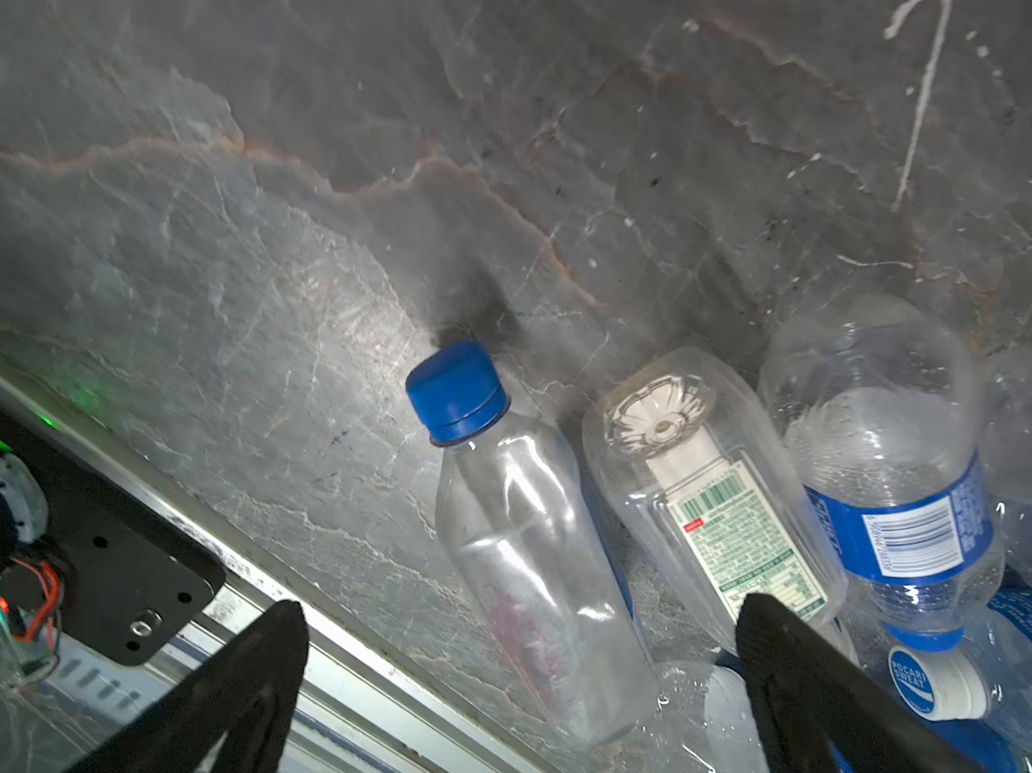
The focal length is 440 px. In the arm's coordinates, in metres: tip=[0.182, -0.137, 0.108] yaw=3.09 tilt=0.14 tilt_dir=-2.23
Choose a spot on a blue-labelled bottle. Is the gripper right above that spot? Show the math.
Blue-labelled bottle: at (517, 536)
Where the gripper would land: (505, 476)
Gap right in the picture ≈ 0.003 m
Gap up in the picture ≈ -0.018 m
Picture right, in the arm's axes = (cos(yaw), sin(yaw)) = (cos(3.09), sin(3.09)) = (-0.999, 0.052)
Picture up, in the arm's axes = (-sin(yaw), cos(yaw)) = (-0.052, -0.999)
Move = gap right · picture right + gap up · picture up = 0.003 · (-0.999, 0.052) + (-0.018) · (-0.052, -0.999) = (-0.002, 0.018) m
Target = tip + move = (0.182, -0.137) + (-0.002, 0.018) = (0.180, -0.119) m
Length of the move = √((-0.002)² + 0.018²) = 0.018 m
Lined up (within 0.02 m)? 0.018 < 0.02, so yes
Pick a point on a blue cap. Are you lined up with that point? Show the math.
Blue cap: at (460, 398)
Where the gripper would land: (505, 476)
Gap right in the picture ≈ -0.014 m
Gap up in the picture ≈ 0.024 m
Picture right, in the arm's axes = (cos(yaw), sin(yaw)) = (cos(3.09), sin(3.09)) = (-0.999, 0.052)
Picture up, in the arm's axes = (-sin(yaw), cos(yaw)) = (-0.052, -0.999)
Move = gap right · picture right + gap up · picture up = -0.014 · (-0.999, 0.052) + 0.024 · (-0.052, -0.999) = (0.013, -0.025) m
Target = tip + move = (0.182, -0.137) + (0.013, -0.025) = (0.195, -0.162) m
Length of the move = √(0.013² + (-0.025)²) = 0.028 m
Lined up (within 0.02 m)? 0.028 ≥ 0.02, so no
